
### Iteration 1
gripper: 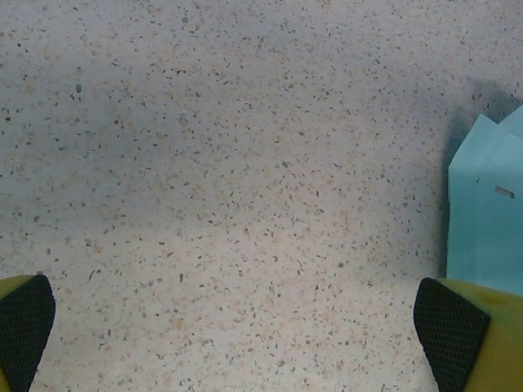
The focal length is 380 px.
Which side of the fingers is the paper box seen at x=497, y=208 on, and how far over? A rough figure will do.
Right by 8 inches

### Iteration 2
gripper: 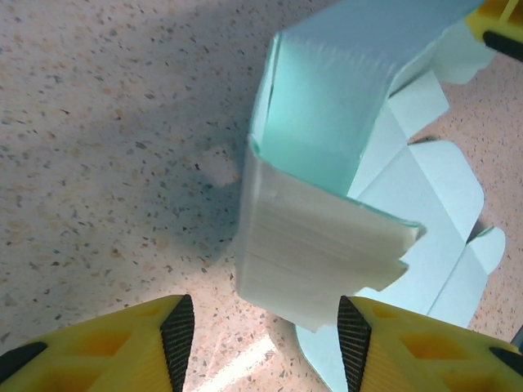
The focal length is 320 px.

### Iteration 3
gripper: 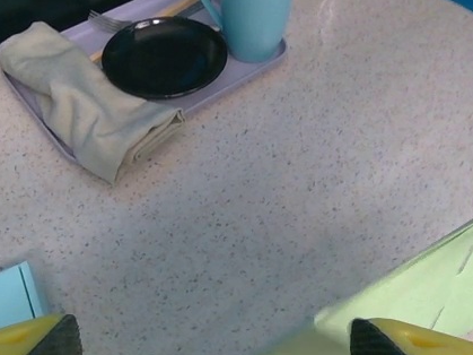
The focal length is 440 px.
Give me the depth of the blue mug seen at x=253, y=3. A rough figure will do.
18 inches

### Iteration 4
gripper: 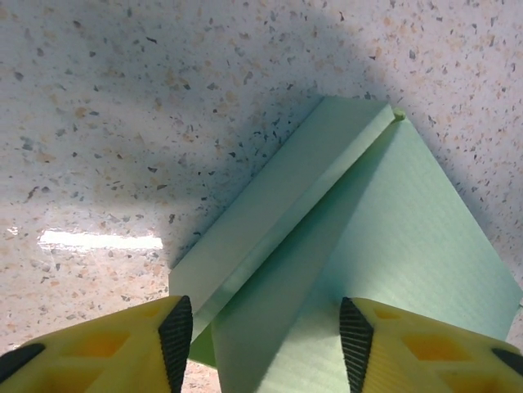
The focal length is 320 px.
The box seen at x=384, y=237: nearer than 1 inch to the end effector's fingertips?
Nope
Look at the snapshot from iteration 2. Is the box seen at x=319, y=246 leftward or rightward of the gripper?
Right
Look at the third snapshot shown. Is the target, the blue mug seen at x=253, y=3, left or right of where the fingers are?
Right
